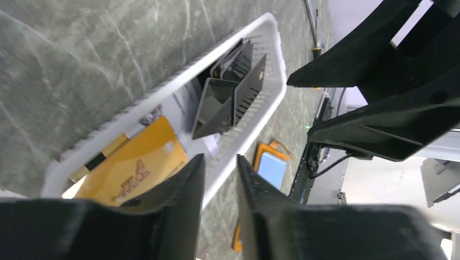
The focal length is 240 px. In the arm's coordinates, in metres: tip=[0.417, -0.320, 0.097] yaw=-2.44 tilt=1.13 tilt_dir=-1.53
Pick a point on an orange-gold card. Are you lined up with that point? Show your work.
Orange-gold card: at (151, 158)
Spot straight below the gripper: (161, 148)
Error right in the image ≈ -0.009 m
Error up in the image ≈ -0.007 m
Image right, in the arm's axes = (cos(yaw), sin(yaw)) = (cos(-2.44), sin(-2.44)) = (-0.764, -0.645)
Image up, in the arm's axes = (-sin(yaw), cos(yaw)) = (0.645, -0.764)
Move = error right × image right + error up × image up = -0.009 × (-0.764, -0.645) + (-0.007) × (0.645, -0.764) = (0.002, 0.011) m
New position = tip + move = (0.417, -0.320) + (0.002, 0.011) = (0.419, -0.309) m
Length of the move = √(0.002² + 0.011²) = 0.011 m
Lined up (within 0.02 m)? 0.011 < 0.02, so yes
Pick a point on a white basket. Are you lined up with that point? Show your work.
White basket: at (222, 168)
Spot straight below the gripper: (161, 148)
Error right in the image ≈ 0.057 m
Error up in the image ≈ -0.024 m
Image right, in the arm's axes = (cos(yaw), sin(yaw)) = (cos(-2.44), sin(-2.44)) = (-0.764, -0.645)
Image up, in the arm's axes = (-sin(yaw), cos(yaw)) = (0.645, -0.764)
Move = error right × image right + error up × image up = 0.057 × (-0.764, -0.645) + (-0.024) × (0.645, -0.764) = (-0.059, -0.018) m
New position = tip + move = (0.417, -0.320) + (-0.059, -0.018) = (0.358, -0.338) m
Length of the move = √((-0.059)² + (-0.018)²) = 0.062 m
Lined up (within 0.02 m)? 0.062 ≥ 0.02, so no
